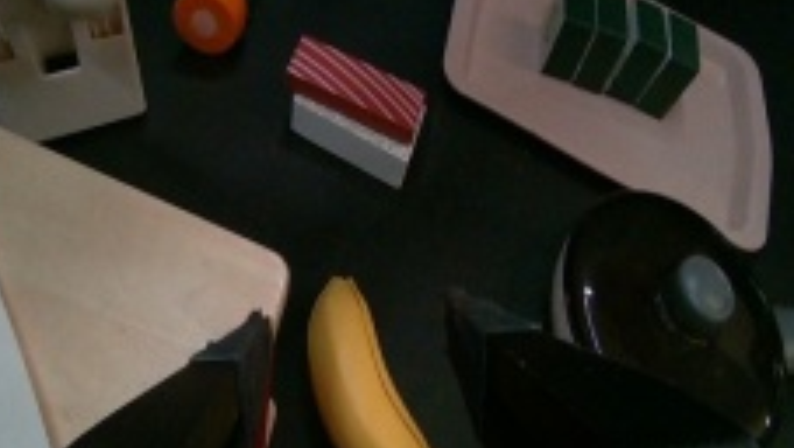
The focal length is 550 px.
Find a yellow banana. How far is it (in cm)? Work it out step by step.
Pixel: (379, 393)
Endpoints: (324, 419), (393, 385)
Apparent size = sqrt((393 - 324)^2 + (419 - 385)^2) = 77 px
Actual size: about 3.2 cm
Depth = focal length * actual size / apparent size = 550 * 3.2 / 77 = 22.9 cm
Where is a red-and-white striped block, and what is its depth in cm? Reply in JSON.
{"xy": [355, 99], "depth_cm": 30.2}
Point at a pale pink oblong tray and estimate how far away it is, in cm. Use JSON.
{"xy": [701, 141], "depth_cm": 38.0}
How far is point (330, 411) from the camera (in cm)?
24.1
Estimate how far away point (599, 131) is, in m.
0.368
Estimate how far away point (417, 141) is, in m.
0.342
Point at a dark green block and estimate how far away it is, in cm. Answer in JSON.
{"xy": [624, 43], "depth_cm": 35.3}
